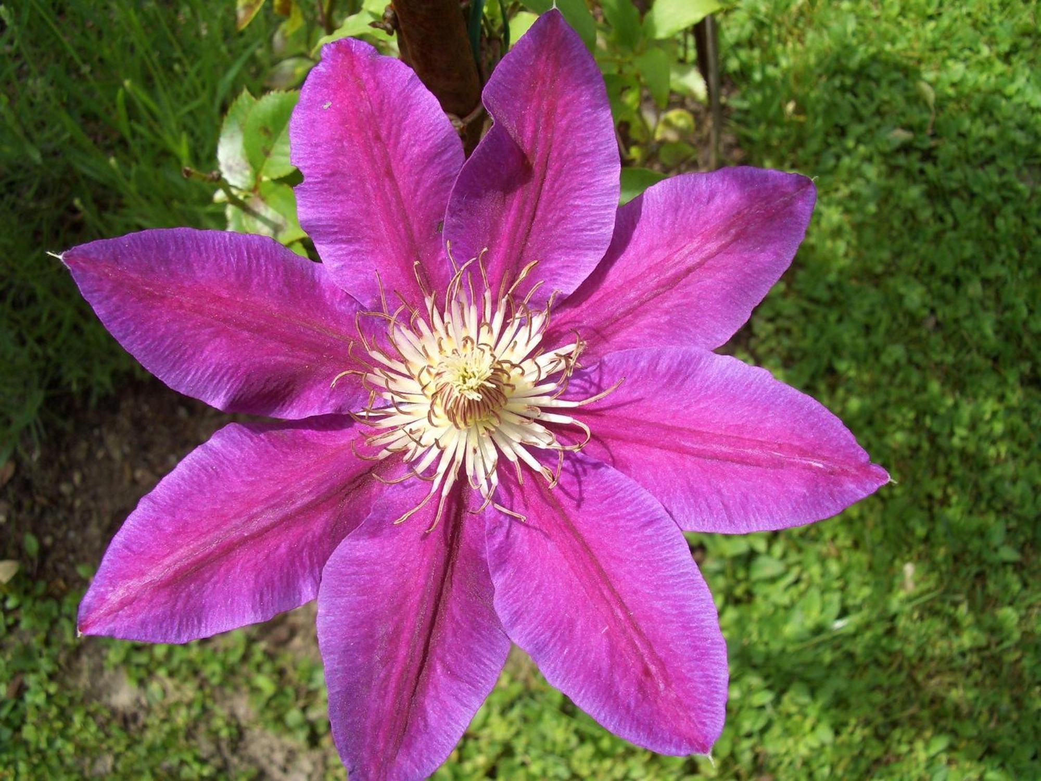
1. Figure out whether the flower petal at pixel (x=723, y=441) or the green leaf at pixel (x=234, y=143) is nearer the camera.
the flower petal
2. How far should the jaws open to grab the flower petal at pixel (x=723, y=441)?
1.4 in
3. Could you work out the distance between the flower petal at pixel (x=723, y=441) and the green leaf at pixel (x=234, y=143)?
6.4 in
